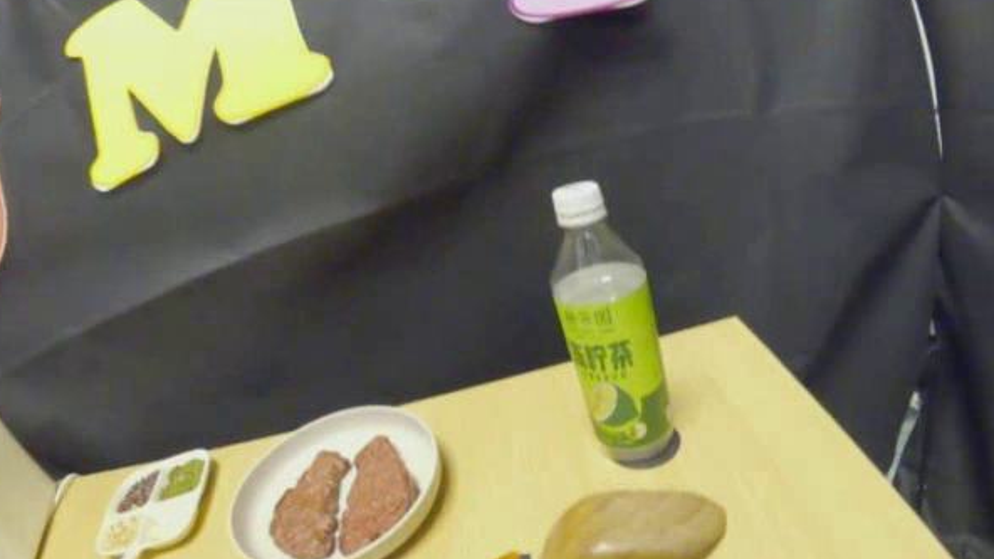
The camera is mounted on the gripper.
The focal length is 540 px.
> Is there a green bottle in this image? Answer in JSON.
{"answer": true}
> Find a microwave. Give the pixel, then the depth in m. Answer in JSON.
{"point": null, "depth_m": null}
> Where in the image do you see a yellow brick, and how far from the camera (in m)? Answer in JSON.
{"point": null, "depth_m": null}
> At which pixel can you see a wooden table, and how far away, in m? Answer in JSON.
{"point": [801, 521], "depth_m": 0.30}
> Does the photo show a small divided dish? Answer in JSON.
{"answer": true}
